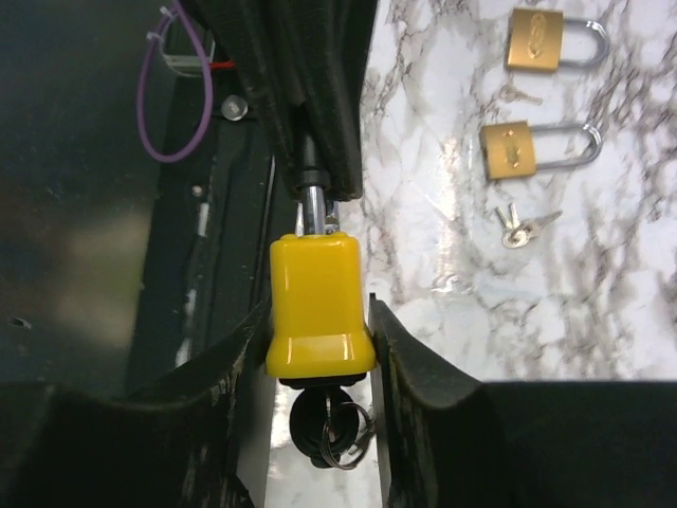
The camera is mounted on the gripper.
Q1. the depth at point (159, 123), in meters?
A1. Approximately 0.470m.

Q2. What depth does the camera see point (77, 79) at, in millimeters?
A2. That's 492mm.

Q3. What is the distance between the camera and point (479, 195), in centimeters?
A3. 42.2cm.

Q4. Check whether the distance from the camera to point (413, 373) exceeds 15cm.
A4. No

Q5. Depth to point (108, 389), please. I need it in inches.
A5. I'd say 16.9in.

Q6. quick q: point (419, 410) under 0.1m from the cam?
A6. Yes

